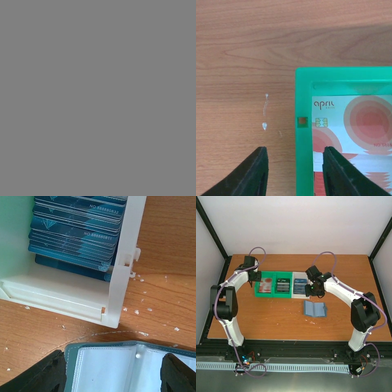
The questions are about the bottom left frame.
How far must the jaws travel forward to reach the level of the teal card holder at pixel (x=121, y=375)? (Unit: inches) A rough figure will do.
In the gripper's forward direction, the gap from the tips to the teal card holder at pixel (x=121, y=375) measures 2 in.
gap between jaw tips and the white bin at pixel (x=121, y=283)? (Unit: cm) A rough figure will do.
The distance separating the white bin at pixel (x=121, y=283) from the fingertips is 5 cm.
